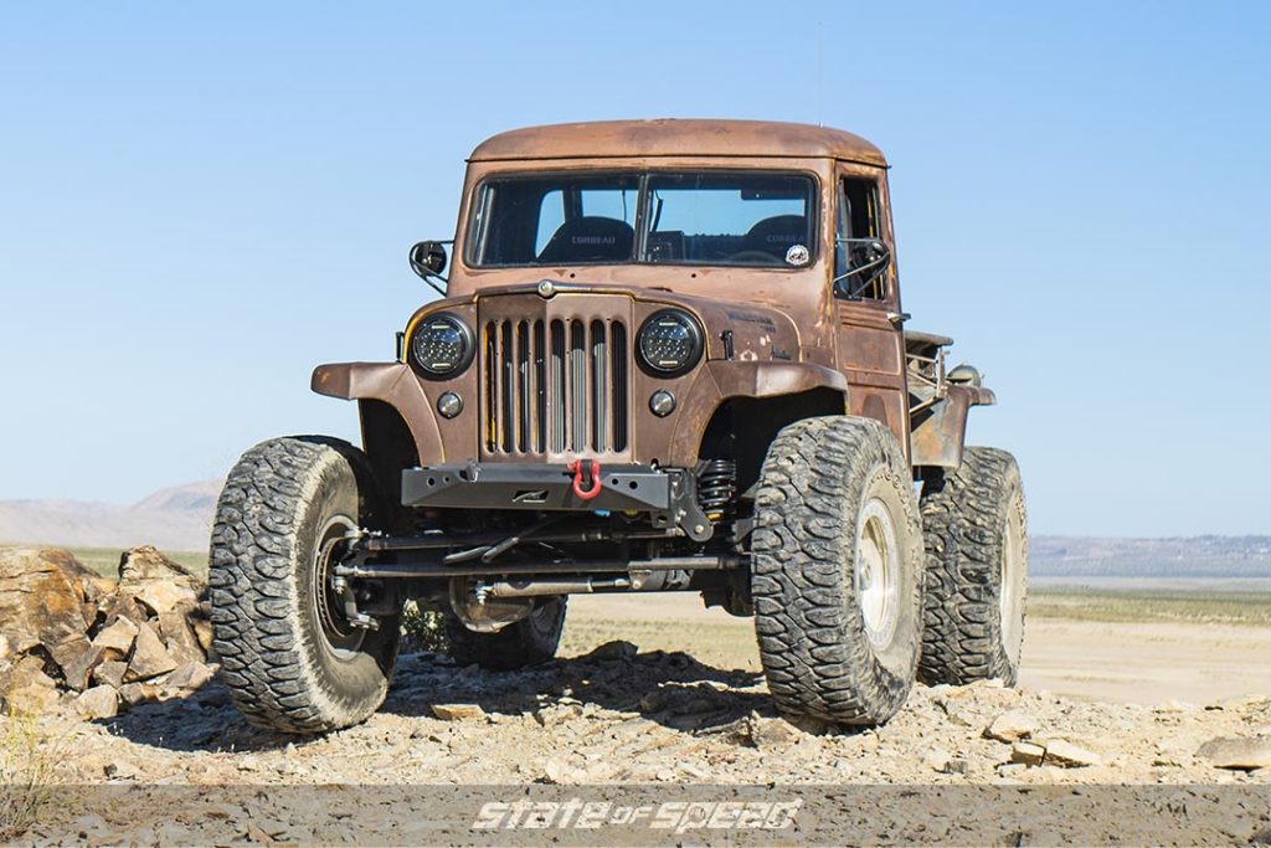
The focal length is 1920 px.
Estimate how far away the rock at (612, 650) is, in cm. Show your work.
Edge pixels: (587, 654), (637, 654)
Physical size ~ 31.9 cm
Apparent size = 637 - 587 = 50 px
Distance from the camera = focal length * physical size / apparent size = 1920 * 31.9 / 50 = 1225.0 cm
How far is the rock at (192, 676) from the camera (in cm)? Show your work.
Edge pixels: (164, 685), (215, 668)
Physical size ~ 31.9 cm
Apparent size = sqrt((215 - 164)**2 + (685 - 668)**2) = 54 px
Distance from the camera = focal length * physical size / apparent size = 1920 * 31.9 / 54 = 1134.2 cm
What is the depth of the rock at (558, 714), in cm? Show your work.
Edge pixels: (535, 720), (582, 706)
Physical size ~ 24.8 cm
Apparent size = sqrt((582 - 535)**2 + (720 - 706)**2) = 49 px
Distance from the camera = focal length * physical size / apparent size = 1920 * 24.8 / 49 = 971.8 cm
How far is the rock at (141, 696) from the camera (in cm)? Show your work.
Edge pixels: (120, 697), (157, 689)
Physical size ~ 21.8 cm
Apparent size = sqrt((157 - 120)**2 + (697 - 689)**2) = 38 px
Distance from the camera = focal length * physical size / apparent size = 1920 * 21.8 / 38 = 1101.5 cm
